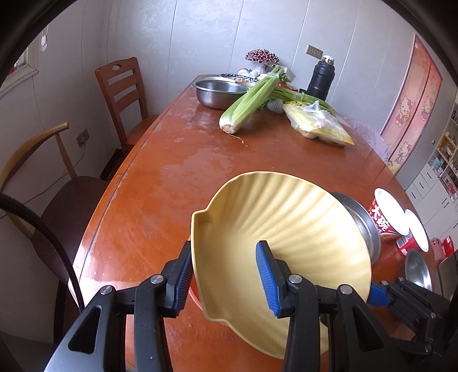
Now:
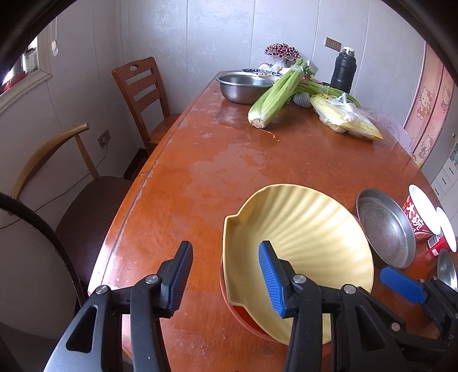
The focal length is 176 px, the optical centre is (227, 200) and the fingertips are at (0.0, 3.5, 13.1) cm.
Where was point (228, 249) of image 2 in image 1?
[197, 247]
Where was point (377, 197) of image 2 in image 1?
[341, 200]
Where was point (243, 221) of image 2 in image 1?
[214, 217]
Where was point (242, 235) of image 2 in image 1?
[214, 234]
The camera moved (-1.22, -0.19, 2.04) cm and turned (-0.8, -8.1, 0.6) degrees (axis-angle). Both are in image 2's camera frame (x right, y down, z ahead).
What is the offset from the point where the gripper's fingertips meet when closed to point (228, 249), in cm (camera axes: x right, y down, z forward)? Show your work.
In image 1: (197, 247)
Lens distortion: small
With the camera's turn undone = (197, 247) rotated by (0.8, 8.1, -0.6) degrees = (223, 244)
Parallax in x = 223 - 228 = -5 px, too small to triangulate
Estimated depth: about 13.6 cm
Right of the camera: about 0.1 cm
Down from the camera: about 4.0 cm
Offset = (right, down, depth) - fingertips = (0.1, 4.0, 13.6) - (0.0, 3.5, 13.1) = (0.1, 0.5, 0.5) cm
Is that point where the fingertips would close? yes
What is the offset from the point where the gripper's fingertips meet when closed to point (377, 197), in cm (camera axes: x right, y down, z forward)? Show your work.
In image 1: (341, 200)
Lens distortion: too large to triangulate
Estimated depth: about 21.1 cm
Right of the camera: about 24.7 cm
Down from the camera: about -0.4 cm
Offset = (right, down, depth) - fingertips = (24.7, -0.4, 21.1) - (0.0, 3.5, 13.1) = (24.7, -3.9, 8.0) cm
Is that point where the fingertips would close? no
